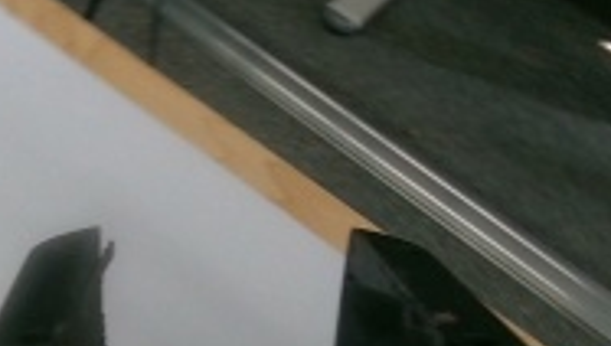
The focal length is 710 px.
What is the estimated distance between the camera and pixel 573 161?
4.676ft

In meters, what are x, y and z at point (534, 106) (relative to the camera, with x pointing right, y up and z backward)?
(0.416, 0.120, -1.478)

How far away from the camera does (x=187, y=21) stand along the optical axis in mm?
1327

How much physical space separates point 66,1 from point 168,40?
197 millimetres

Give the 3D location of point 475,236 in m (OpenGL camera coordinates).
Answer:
(0.272, -0.109, -1.253)

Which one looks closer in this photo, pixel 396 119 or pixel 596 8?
pixel 396 119

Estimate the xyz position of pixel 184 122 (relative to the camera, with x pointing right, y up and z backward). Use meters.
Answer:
(-0.060, 0.025, -0.351)

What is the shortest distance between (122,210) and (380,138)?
104.0 cm

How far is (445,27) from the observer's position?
153.3cm

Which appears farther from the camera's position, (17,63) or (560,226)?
(560,226)

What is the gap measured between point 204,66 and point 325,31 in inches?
10.48

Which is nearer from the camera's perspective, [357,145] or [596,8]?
[357,145]

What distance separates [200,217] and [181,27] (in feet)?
3.494

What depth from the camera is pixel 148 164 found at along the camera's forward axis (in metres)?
0.312

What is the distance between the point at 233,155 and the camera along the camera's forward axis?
13.88 inches

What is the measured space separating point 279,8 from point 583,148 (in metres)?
0.618

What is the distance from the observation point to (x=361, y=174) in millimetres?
1252

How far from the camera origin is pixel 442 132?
1.367m

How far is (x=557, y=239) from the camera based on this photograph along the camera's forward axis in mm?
1305

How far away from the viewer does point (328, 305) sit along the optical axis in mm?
300

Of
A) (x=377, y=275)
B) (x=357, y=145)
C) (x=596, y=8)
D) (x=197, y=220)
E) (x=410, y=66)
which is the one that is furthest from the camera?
(x=596, y=8)

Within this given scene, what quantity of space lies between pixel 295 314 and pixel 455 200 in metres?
1.024

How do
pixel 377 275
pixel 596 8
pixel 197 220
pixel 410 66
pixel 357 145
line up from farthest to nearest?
pixel 596 8 > pixel 410 66 > pixel 357 145 > pixel 197 220 > pixel 377 275
